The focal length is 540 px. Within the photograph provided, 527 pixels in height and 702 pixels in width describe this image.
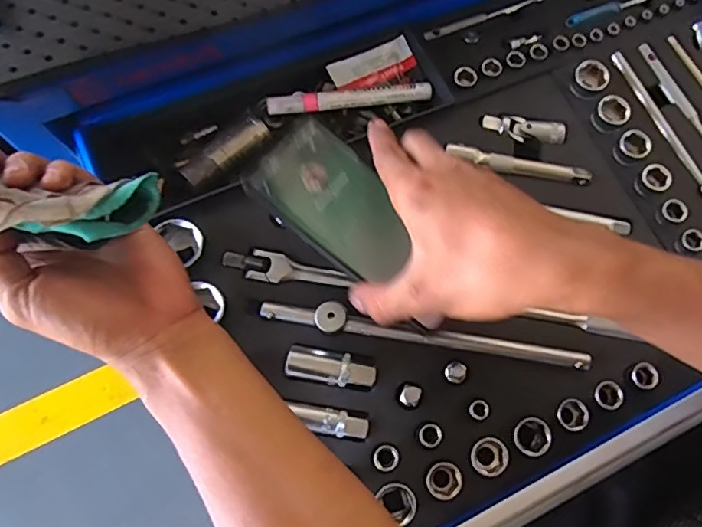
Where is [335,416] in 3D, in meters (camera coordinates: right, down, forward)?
(-0.010, 0.108, 0.382)

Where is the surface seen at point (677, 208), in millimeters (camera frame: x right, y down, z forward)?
(264, -44, 417)

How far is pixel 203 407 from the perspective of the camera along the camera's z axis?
31.2cm

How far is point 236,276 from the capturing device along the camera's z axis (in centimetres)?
41.3

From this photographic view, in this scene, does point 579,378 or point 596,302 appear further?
point 579,378

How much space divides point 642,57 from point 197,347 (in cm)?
44.8

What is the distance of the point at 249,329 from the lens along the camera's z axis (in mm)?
402

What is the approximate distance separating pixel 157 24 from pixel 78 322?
0.207 metres

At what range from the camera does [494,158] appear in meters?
0.436

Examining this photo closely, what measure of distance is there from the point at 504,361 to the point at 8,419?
127.4cm

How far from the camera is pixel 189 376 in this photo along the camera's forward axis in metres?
0.320

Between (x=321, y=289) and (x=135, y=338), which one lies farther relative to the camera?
(x=321, y=289)

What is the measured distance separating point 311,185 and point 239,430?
0.162m

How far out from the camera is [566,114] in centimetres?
45.2

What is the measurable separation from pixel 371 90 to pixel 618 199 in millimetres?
225

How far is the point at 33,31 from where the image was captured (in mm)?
374

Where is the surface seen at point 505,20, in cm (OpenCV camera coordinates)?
(14.1, -22.2, 48.3)

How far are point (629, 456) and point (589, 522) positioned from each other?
0.083 metres

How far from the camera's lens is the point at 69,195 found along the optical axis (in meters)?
0.307

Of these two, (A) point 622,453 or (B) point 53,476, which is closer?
(A) point 622,453

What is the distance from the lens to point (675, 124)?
1.477 ft

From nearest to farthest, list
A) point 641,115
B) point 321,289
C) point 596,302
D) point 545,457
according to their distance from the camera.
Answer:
point 596,302 → point 545,457 → point 321,289 → point 641,115

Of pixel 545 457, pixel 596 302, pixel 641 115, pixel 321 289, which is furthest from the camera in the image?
pixel 641 115
